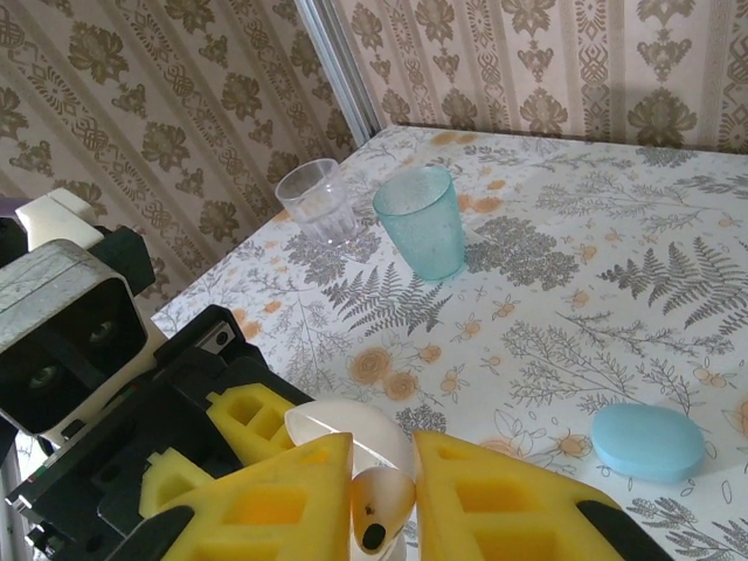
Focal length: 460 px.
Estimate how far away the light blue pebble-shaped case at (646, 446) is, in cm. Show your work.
Real span: about 4.4 cm
Opposite edges: (641, 478), (654, 406)
Apparent span = sqrt((654 - 641)^2 + (478 - 406)^2) = 73 px
Depth = focal length * real span / apparent span = 460 * 4.4 / 73 = 27.7 cm
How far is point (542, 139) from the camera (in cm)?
59.1
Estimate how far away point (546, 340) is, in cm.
37.2
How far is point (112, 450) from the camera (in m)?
0.154
